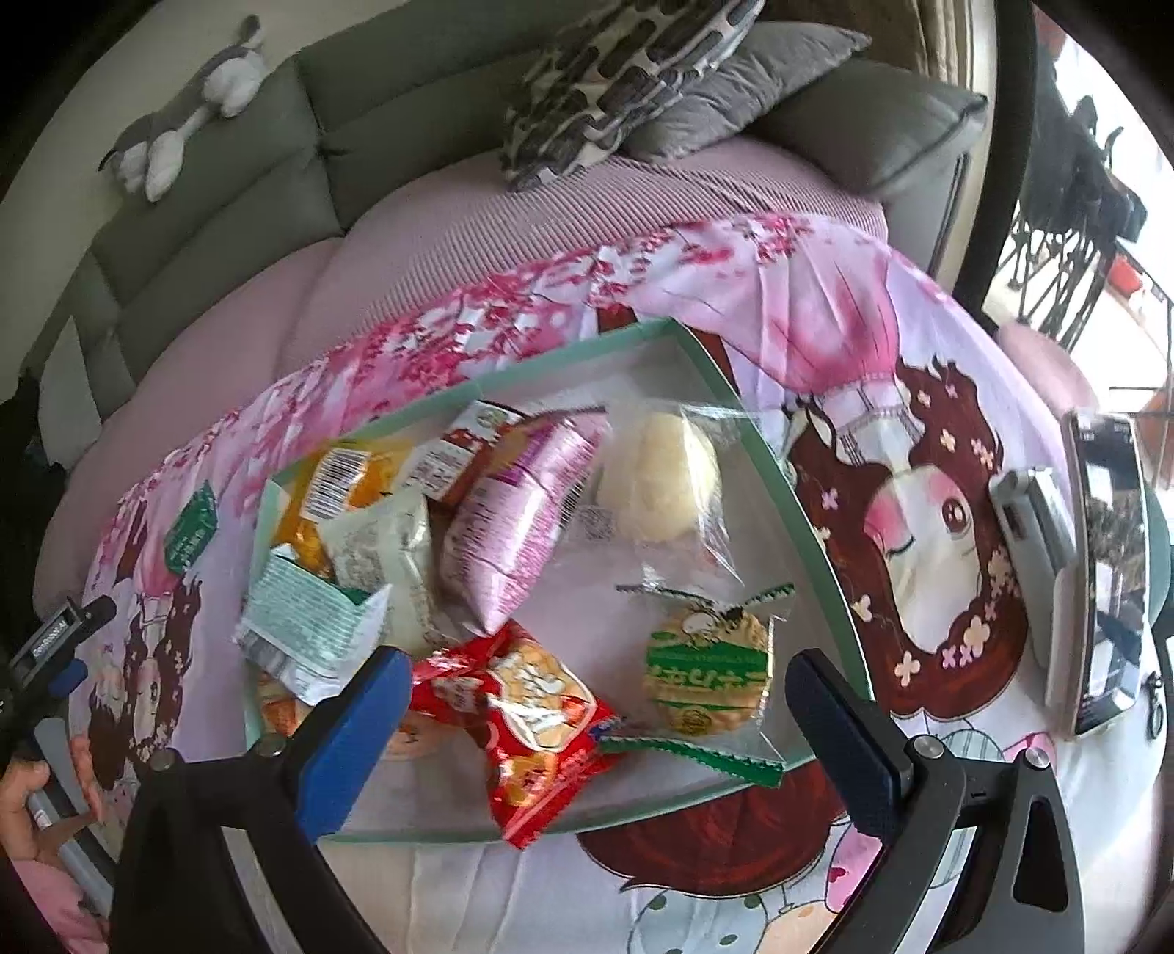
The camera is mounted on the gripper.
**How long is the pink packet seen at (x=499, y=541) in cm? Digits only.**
8.7

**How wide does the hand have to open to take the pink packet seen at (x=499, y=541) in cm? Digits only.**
4.0

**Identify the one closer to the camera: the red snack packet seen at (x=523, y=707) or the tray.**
red snack packet

